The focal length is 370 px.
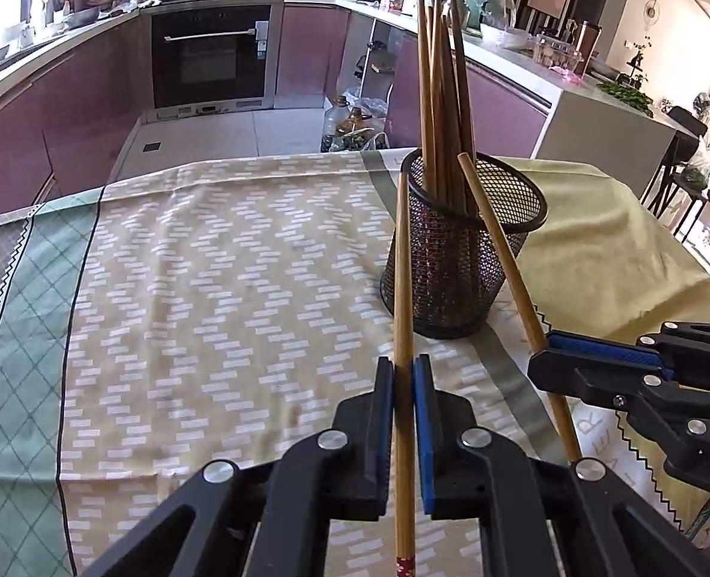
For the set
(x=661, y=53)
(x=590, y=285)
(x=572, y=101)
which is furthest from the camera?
(x=661, y=53)

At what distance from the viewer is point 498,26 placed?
4.272 ft

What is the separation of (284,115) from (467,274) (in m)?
2.376

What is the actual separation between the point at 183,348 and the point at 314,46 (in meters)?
2.422

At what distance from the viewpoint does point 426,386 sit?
103 mm

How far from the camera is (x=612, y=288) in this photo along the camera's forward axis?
0.979ft

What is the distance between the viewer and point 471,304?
22.7 cm

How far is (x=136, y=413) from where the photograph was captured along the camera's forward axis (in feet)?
0.586

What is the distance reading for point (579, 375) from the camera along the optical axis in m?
0.116

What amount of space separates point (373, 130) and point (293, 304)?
1.372m

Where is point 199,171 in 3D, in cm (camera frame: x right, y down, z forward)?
(-15.6, -11.2, 32.9)

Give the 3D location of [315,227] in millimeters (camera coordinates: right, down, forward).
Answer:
(-33, -50, 302)

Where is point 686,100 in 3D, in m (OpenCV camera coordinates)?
(5.148, -2.983, 3.458)

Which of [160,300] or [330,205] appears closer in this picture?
[160,300]

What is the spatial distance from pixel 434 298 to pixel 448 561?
0.155 metres

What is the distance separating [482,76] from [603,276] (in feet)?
2.448

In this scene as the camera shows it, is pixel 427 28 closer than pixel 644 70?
Yes

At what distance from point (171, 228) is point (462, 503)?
295mm

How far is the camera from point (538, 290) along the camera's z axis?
0.939 ft

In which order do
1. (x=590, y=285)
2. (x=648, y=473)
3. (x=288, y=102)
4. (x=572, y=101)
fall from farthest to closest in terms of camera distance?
(x=288, y=102), (x=572, y=101), (x=590, y=285), (x=648, y=473)

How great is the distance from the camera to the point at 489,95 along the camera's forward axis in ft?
2.649

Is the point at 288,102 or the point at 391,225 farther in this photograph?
the point at 288,102

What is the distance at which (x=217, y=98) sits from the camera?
2.098 meters
